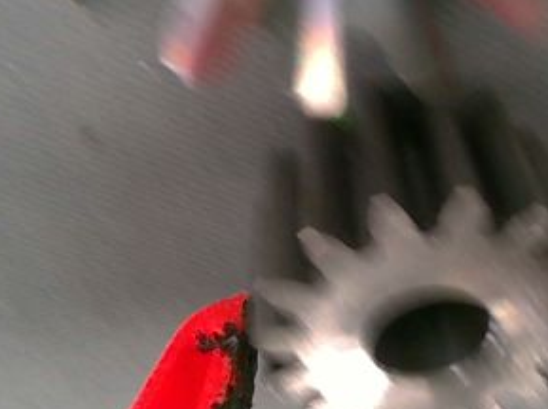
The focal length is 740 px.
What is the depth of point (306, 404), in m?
0.09
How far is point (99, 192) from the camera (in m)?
0.10
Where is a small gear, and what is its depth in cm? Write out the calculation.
Position in the image: (442, 319)
Edges: (267, 355), (544, 206)
Size in the image = √((544 - 267)² + (355 - 206)²) = 315 px
Actual size ≈ 3.5 cm
Distance from the camera = focal length × actual size / size in the image = 740 × 3.5 / 315 = 8.2 cm
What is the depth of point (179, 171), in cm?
10.3
